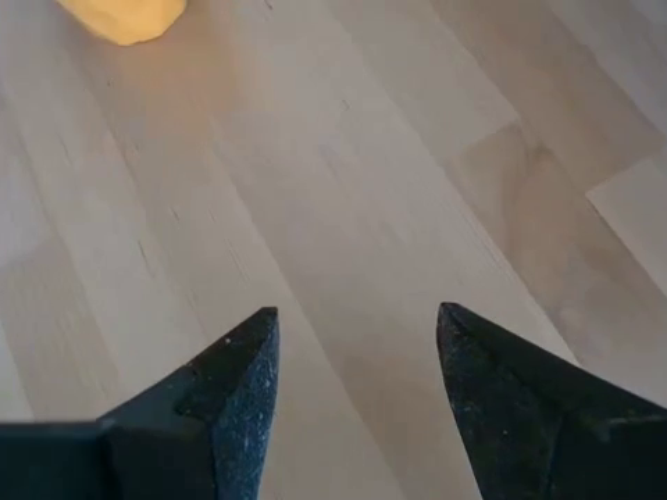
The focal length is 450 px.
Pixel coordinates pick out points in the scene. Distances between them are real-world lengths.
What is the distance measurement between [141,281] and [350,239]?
109 millimetres

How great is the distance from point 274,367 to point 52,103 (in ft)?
0.83

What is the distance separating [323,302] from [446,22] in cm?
16.4

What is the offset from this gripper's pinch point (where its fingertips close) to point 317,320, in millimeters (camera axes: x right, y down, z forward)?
(-14, 14, 104)

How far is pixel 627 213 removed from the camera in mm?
211

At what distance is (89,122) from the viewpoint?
0.831 feet

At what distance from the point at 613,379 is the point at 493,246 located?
7.5 cm

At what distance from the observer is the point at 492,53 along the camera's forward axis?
23.7 centimetres

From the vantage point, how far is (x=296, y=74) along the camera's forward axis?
24.6 centimetres

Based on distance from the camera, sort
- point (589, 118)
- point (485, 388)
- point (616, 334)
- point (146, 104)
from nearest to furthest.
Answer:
point (485, 388), point (616, 334), point (589, 118), point (146, 104)

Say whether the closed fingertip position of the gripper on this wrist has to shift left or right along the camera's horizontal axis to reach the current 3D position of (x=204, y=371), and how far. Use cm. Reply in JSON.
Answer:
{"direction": "left", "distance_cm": 2.7}

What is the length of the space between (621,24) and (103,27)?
0.913 ft

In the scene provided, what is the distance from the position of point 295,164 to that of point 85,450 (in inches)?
8.19

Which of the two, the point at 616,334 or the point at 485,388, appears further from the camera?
the point at 616,334

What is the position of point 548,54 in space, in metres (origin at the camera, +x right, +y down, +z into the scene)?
(0.110, -0.100, 0.233)

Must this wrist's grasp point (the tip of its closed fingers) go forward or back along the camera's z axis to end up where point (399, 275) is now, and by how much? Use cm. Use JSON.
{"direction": "forward", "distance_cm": 10.5}

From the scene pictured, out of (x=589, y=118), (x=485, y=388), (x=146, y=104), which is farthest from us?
(x=146, y=104)

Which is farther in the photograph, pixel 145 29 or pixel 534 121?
pixel 145 29

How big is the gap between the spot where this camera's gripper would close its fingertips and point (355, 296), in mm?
105

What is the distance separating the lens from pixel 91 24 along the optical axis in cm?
25.1

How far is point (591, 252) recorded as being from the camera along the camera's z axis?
0.684ft

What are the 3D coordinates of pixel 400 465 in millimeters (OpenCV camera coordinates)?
(29, 94, 195)

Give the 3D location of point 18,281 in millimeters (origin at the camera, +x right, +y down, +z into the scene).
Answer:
(-169, 17, 235)

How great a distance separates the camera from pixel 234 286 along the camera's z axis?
22.2 cm

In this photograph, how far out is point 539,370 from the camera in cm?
7.2

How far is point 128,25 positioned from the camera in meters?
0.25

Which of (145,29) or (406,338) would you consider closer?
(406,338)
